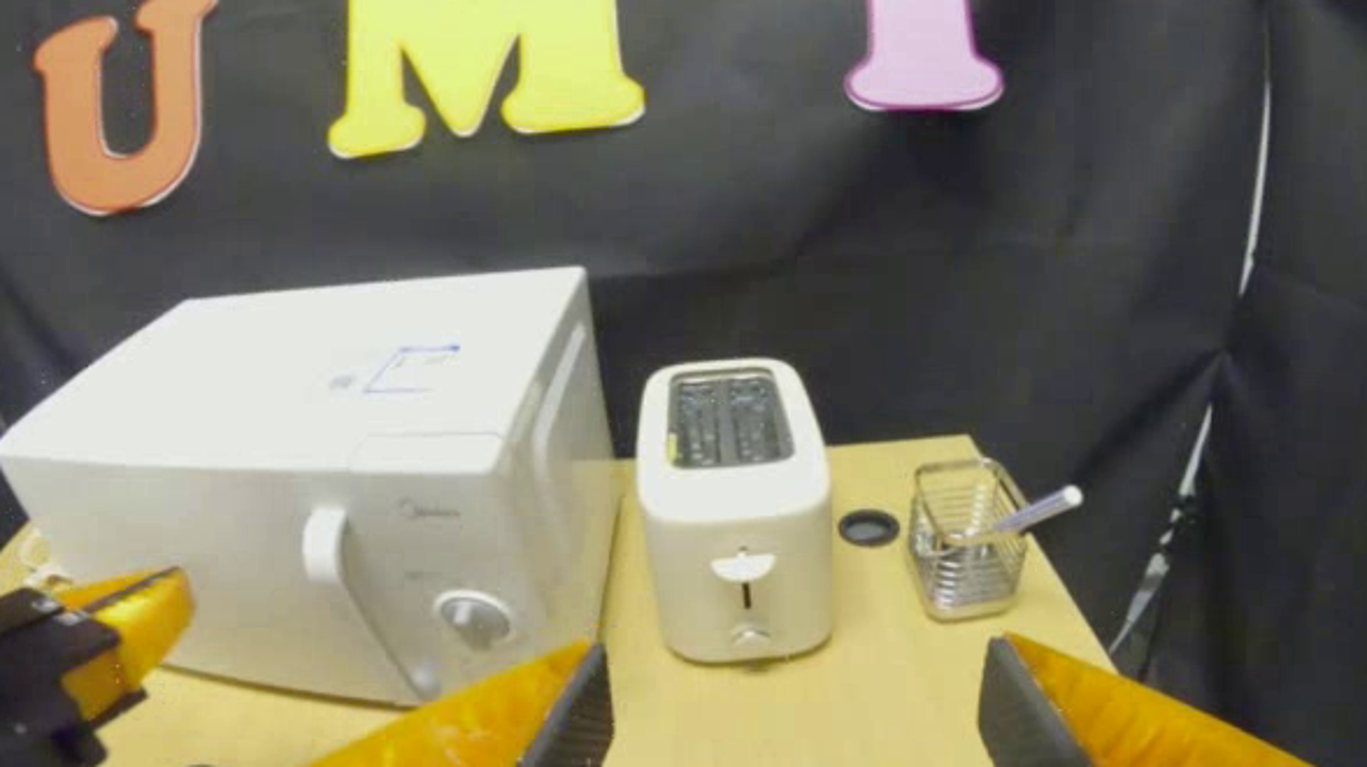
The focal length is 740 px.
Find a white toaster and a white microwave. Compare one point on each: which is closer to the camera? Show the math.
White toaster: pixel (731, 461), depth ≈ 49.3 cm
White microwave: pixel (328, 445), depth ≈ 34.2 cm
Depths: 34.2 < 49.3
Closer: white microwave
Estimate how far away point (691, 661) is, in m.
0.516
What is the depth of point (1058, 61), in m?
0.751
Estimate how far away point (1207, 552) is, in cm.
96.3
